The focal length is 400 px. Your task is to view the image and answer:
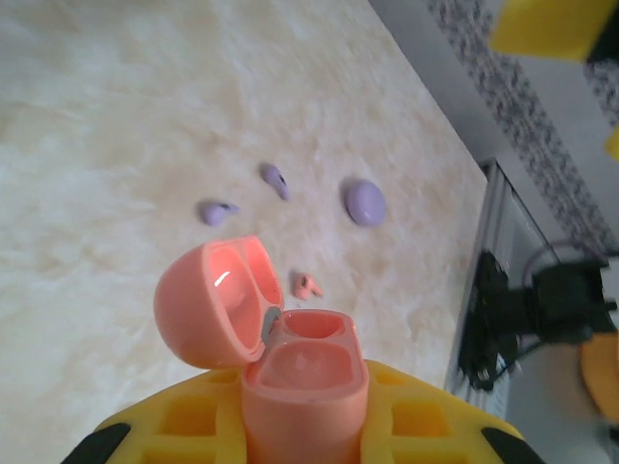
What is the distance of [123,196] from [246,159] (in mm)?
111

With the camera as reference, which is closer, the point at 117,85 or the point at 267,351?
the point at 267,351

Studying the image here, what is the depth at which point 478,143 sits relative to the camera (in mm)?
710

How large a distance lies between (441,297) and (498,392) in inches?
6.31

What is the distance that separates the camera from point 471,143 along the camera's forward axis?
2.346 ft

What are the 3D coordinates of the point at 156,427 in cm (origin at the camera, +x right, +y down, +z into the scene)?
(-2.4, 3.1, 6.1)

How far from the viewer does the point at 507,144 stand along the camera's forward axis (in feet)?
2.26

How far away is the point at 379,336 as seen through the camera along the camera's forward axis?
39.1 centimetres

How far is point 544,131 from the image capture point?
25.65 inches

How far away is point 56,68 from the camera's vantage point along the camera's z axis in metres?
0.25

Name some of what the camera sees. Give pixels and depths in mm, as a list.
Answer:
- lid (212,301): 60 mm
- open coral charging case (306,380): 69 mm

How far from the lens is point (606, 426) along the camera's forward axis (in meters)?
0.74

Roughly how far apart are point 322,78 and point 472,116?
0.36 m

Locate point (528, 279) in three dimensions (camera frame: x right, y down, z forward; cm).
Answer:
(37.7, 8.1, 68.3)

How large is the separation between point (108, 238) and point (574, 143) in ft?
2.29

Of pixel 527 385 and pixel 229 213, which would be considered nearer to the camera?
pixel 229 213

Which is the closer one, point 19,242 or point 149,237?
point 19,242

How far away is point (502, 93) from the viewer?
2.092 ft
